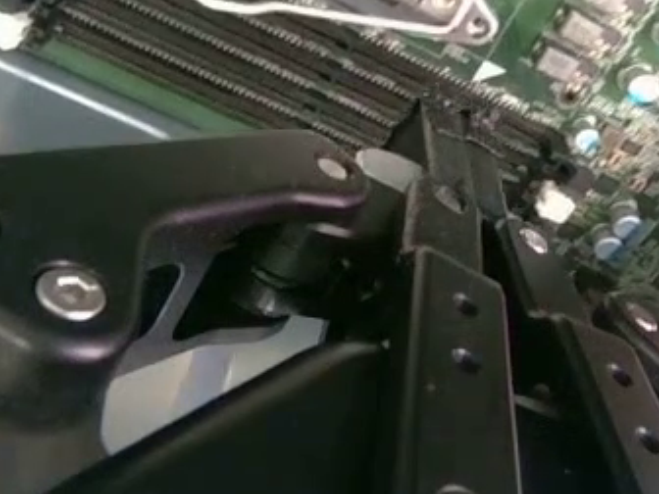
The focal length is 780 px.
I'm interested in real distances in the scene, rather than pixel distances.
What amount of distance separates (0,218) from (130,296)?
0.014m

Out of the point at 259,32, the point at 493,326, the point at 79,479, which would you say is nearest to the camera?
the point at 79,479

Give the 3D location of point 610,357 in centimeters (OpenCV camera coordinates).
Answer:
(3.5, 1.4, 9.5)

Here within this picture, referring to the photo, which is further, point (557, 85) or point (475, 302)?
point (557, 85)

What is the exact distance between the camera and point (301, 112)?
8.40 inches

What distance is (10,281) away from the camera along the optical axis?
0.071 metres

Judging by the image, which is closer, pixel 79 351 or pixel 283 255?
pixel 79 351

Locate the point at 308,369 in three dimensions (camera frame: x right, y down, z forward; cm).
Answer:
(-0.2, 1.3, 8.3)

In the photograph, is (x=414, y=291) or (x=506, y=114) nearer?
(x=414, y=291)

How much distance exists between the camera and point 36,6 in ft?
0.618

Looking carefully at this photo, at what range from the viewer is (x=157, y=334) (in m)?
0.095

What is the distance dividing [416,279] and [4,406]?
4.6 centimetres

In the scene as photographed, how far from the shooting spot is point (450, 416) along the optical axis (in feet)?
0.243

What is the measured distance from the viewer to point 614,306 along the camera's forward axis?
116mm

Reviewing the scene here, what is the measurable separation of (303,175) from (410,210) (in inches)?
0.71

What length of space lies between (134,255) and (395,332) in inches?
1.18

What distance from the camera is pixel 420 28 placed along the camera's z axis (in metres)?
0.193

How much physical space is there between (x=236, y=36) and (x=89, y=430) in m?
0.146

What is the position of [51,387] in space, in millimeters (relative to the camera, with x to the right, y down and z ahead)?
(-24, 12, 69)

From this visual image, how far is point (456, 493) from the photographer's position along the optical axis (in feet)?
0.218

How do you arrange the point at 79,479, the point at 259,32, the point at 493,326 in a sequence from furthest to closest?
the point at 259,32, the point at 493,326, the point at 79,479

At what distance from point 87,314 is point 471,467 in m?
0.037

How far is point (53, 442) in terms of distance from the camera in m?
0.071
